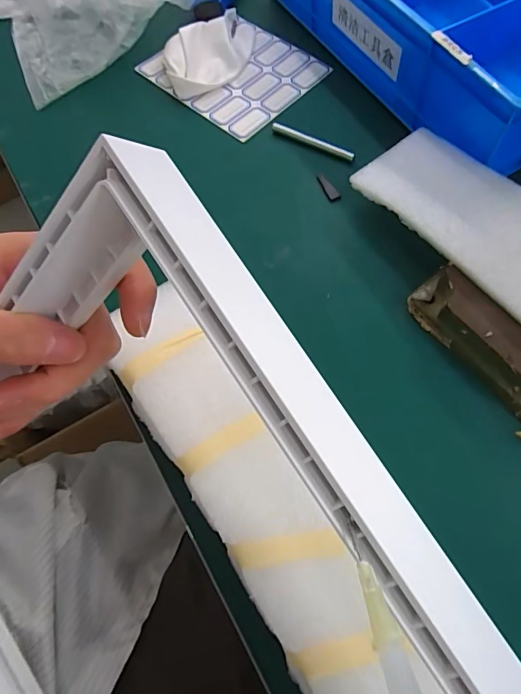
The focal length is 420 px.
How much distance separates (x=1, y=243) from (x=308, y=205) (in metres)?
0.224

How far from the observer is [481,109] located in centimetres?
26.5

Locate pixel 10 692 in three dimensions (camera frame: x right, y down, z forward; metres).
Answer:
(-0.154, 0.217, 0.301)

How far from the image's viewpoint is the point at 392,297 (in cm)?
29.6

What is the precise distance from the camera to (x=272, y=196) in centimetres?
34.8

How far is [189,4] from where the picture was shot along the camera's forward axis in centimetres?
40.4

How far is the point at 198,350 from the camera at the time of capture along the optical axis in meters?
0.257

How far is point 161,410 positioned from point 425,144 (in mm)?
269

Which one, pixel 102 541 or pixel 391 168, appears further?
pixel 102 541

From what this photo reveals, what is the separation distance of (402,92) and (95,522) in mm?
465

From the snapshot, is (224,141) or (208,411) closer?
(208,411)

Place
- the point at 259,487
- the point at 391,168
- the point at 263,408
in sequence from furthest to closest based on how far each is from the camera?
the point at 391,168 → the point at 259,487 → the point at 263,408

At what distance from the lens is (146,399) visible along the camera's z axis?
248 mm

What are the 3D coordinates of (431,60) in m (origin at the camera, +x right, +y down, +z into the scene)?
(0.128, -0.214, 0.283)

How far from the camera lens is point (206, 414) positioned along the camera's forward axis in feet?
0.792

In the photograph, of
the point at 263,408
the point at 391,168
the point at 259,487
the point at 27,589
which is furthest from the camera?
the point at 27,589

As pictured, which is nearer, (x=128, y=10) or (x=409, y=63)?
(x=409, y=63)

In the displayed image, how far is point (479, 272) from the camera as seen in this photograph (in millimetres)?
254

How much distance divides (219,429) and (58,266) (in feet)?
0.380

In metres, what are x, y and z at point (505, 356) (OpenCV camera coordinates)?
(0.152, 0.006, 0.242)

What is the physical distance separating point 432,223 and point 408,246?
35 mm

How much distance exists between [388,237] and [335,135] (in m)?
0.115

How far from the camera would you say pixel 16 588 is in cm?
35.9
